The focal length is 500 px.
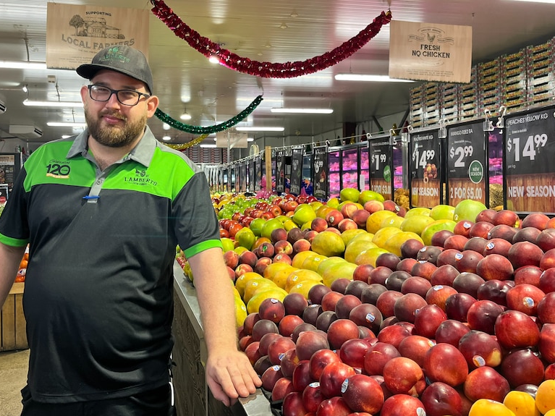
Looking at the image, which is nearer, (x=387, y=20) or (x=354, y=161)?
(x=354, y=161)

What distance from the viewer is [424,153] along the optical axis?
3.66m

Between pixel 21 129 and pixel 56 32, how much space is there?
627 inches

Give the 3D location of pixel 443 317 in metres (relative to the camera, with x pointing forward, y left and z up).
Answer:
(1.42, -0.47, -0.31)

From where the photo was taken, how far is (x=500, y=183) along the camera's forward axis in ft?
9.94

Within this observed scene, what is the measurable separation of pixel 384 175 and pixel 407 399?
3.36 m

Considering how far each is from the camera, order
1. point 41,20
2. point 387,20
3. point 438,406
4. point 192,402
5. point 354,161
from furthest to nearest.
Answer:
point 41,20 > point 387,20 > point 354,161 > point 192,402 > point 438,406

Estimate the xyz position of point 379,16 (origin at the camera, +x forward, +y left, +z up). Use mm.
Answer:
(6984, -1428, 2686)

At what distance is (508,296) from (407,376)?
0.41 metres

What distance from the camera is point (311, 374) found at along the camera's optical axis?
1.34 meters

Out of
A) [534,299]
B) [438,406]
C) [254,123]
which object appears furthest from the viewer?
[254,123]

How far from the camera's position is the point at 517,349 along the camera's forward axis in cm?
124

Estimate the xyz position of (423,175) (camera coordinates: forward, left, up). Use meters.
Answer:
(3.69, -1.08, 0.24)

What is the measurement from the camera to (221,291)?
1505 mm

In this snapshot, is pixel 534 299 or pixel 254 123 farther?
pixel 254 123

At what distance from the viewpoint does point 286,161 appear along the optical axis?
25.1ft

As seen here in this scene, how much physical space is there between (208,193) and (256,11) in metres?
6.72

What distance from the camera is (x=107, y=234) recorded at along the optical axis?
1.55 m

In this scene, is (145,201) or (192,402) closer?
(145,201)

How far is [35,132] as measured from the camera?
66.5ft

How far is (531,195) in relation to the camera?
8.84 feet

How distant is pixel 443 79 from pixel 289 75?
8.05ft

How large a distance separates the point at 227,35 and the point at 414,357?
8.49 metres
